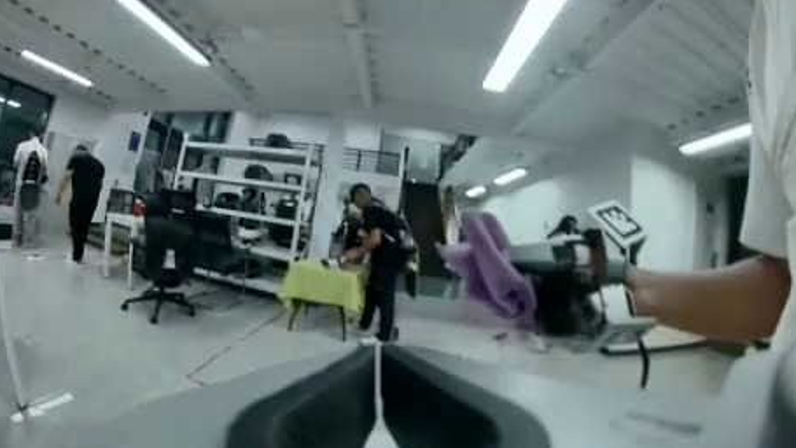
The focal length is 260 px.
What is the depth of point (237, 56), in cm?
288.8
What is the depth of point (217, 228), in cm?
252.2
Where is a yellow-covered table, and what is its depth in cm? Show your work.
Pixel: (319, 286)
Edges: (279, 290), (362, 305)
Span in pixels = sqrt((362 - 279)**2 + (305 - 290)**2) = 84 px
Real span ~ 80.5 cm
Distance = focal length * real span / span in pixels = 260 * 80.5 / 84 = 249.2 cm
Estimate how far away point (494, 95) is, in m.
3.047
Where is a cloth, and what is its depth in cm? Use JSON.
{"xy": [490, 272], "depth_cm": 24.9}
